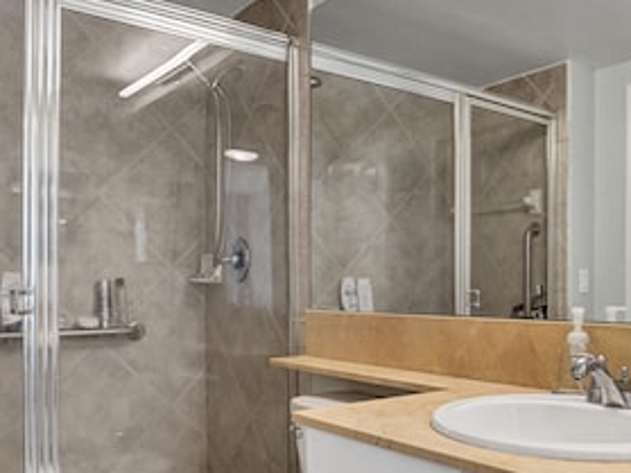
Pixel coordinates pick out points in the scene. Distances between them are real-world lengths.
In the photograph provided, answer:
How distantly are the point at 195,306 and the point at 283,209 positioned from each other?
0.55 metres

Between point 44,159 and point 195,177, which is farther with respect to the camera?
point 195,177

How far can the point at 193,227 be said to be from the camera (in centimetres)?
270

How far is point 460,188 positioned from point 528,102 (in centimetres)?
35

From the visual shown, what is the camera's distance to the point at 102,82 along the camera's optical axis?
8.20ft

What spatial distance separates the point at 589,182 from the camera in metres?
1.43

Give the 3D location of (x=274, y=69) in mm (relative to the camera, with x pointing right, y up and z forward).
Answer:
(-122, 591, 2534)

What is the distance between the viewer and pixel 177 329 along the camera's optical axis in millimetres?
2691

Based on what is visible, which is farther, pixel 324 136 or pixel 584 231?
pixel 324 136

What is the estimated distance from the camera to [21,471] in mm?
2267

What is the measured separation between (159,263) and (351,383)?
0.95 metres

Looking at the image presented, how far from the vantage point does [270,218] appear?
2.50 m

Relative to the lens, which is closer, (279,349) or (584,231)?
(584,231)

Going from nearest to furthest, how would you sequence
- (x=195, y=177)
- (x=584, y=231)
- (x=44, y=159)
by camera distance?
(x=584, y=231) < (x=44, y=159) < (x=195, y=177)

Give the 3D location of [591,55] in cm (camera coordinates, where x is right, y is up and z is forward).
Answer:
(62, 41, 146)

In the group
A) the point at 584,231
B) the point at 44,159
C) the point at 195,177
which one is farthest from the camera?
the point at 195,177

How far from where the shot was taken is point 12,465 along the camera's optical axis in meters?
2.30

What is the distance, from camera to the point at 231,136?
2.64 meters

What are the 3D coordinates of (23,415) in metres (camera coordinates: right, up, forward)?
(-0.86, -0.55, 2.24)

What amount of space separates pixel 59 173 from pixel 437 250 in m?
1.24

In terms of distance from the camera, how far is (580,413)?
1.22m

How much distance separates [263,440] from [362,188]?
96 cm

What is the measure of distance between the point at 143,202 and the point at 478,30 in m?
1.43
